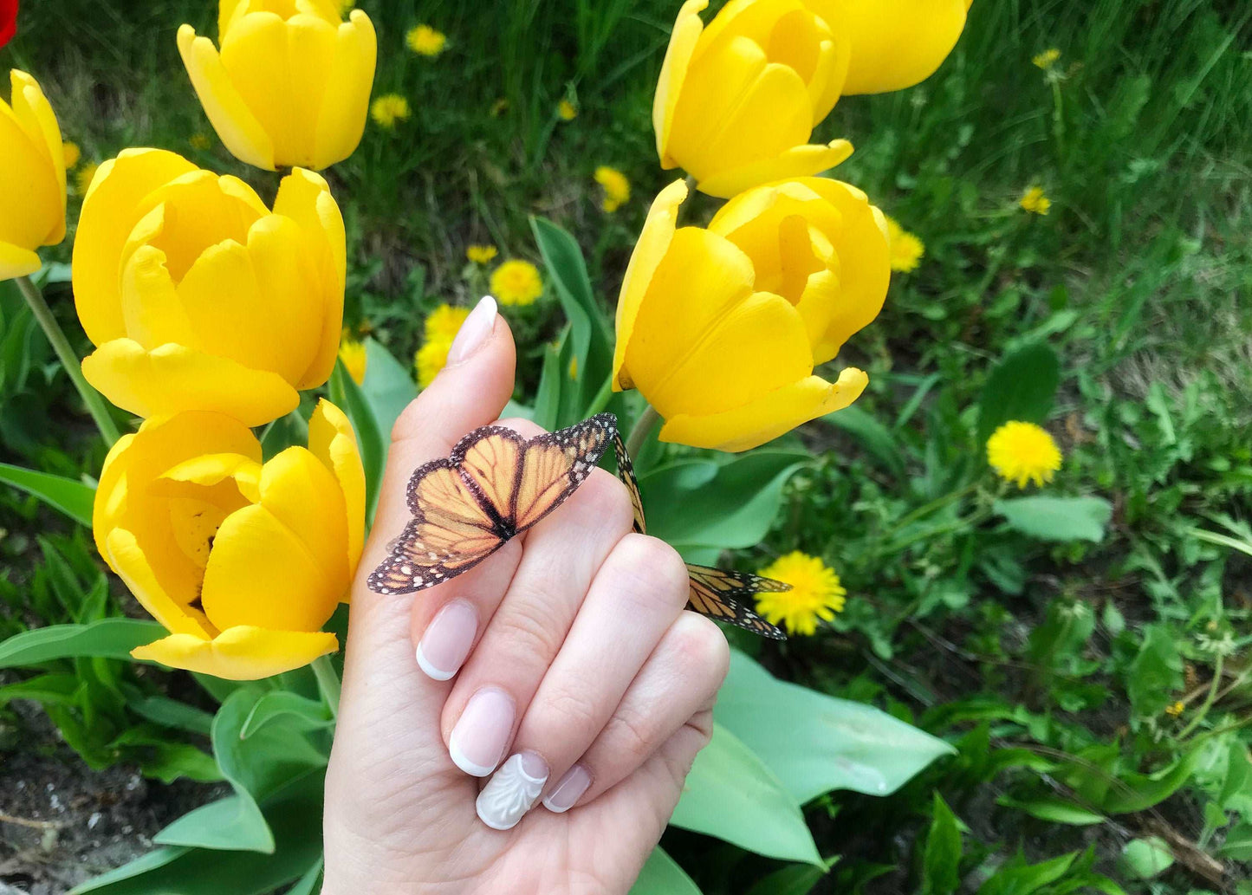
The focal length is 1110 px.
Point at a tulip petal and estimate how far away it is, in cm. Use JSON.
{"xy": [185, 382], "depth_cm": 22.0}
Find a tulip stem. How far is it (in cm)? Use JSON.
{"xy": [69, 359], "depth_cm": 27.8}
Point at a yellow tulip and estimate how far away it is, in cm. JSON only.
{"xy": [233, 538], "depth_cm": 21.4}
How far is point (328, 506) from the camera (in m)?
0.232
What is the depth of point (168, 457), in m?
0.229
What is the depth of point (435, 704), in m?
0.250
